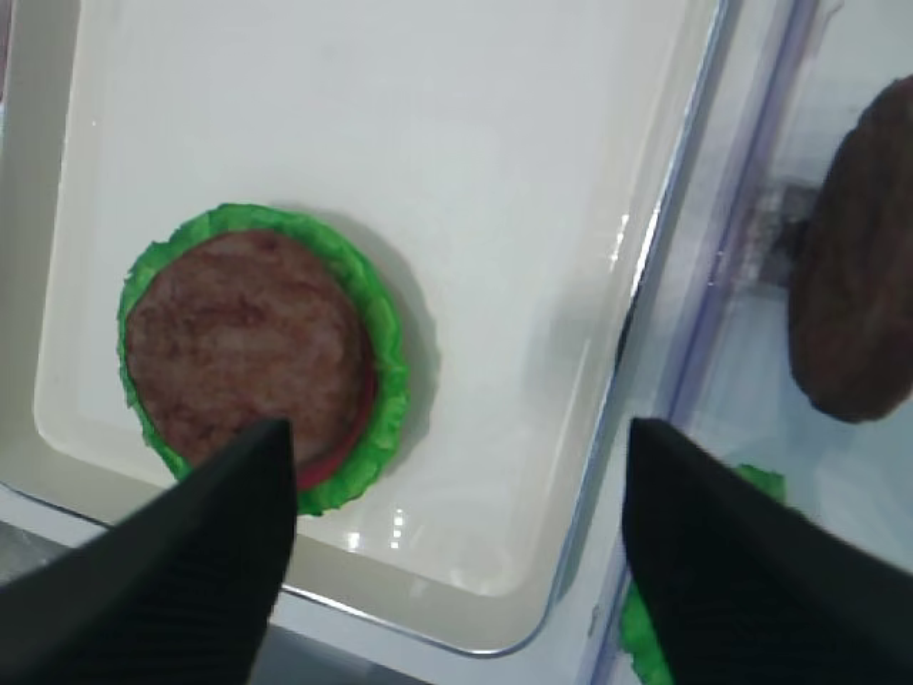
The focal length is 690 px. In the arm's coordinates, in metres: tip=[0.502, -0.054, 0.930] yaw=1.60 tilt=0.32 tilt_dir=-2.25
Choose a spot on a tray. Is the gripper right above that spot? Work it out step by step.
Tray: pixel (492, 171)
Going straight down, the gripper lands at: (550, 322)
Offset right in the picture: about -0.022 m
Offset up in the picture: about 0.056 m
Picture right, in the arm's axes = (cos(yaw), sin(yaw)) = (cos(1.60), sin(1.60)) = (-0.029, 1.000)
Picture up, in the arm's axes = (-sin(yaw), cos(yaw)) = (-1.000, -0.029)
Move = offset right * picture right + offset up * picture up = -0.022 * (-0.029, 1.000) + 0.056 * (-1.000, -0.029) = (-0.055, -0.024) m
Target = tip + move = (0.502, -0.054) + (-0.055, -0.024) = (0.447, -0.078) m
Length of the move = sqrt((-0.055)^2 + (-0.024)^2) = 0.060 m
Lined up (within 0.02 m)? 0.060 >= 0.02, so no
